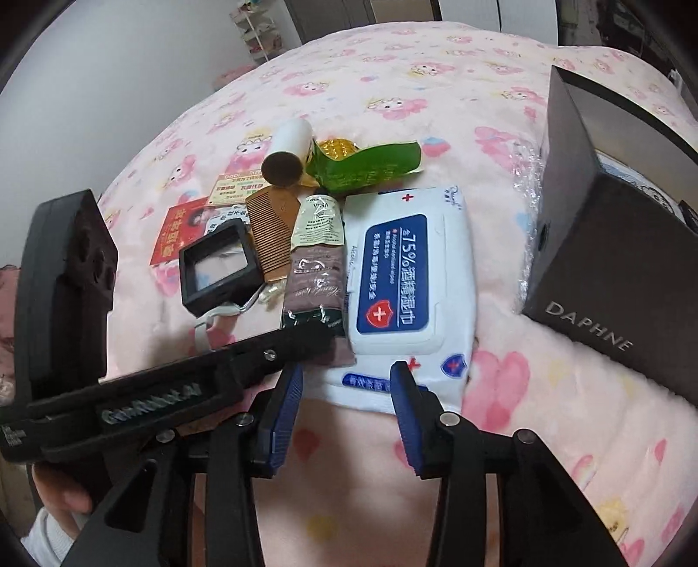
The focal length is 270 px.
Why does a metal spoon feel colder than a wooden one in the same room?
Metal conducts heat away from your hand faster than wood does.
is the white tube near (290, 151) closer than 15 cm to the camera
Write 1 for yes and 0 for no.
0
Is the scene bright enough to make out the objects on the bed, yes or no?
Yes
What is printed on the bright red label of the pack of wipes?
The main label is blue, not red
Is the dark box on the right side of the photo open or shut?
Open
